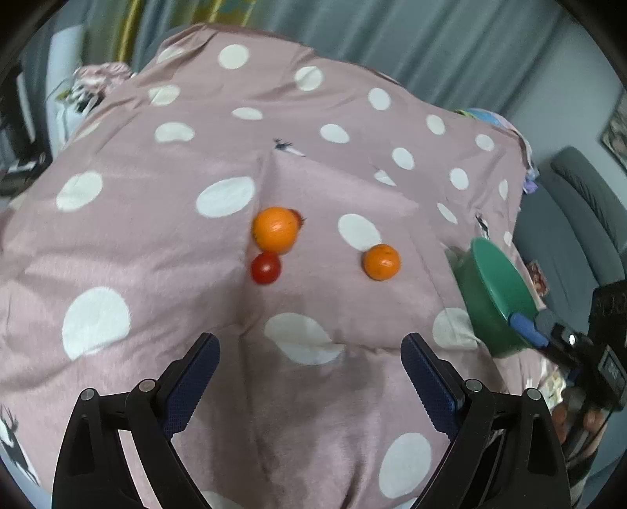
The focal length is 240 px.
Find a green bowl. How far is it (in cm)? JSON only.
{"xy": [477, 285], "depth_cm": 25.6}
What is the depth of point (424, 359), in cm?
8.7
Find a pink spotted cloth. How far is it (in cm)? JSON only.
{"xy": [129, 249], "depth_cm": 17.7}
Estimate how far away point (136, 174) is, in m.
0.227
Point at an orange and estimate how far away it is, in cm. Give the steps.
Position in the image: (382, 260)
Endpoints: (370, 249), (393, 276)
Size in pixels = sqrt((393 - 370)**2 + (276 - 249)**2) = 35 px
True size ~ 4.1 cm
Distance from the camera = focal length * true size / size in pixels = 240 * 4.1 / 35 = 28.1 cm
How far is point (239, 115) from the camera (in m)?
0.417
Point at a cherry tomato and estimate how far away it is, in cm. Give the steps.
Position in the image: (266, 266)
Endpoints: (266, 251), (266, 284)
Size in pixels = 284 - 251 = 33 px
True size ~ 2.9 cm
Distance from the camera = focal length * true size / size in pixels = 240 * 2.9 / 33 = 21.1 cm
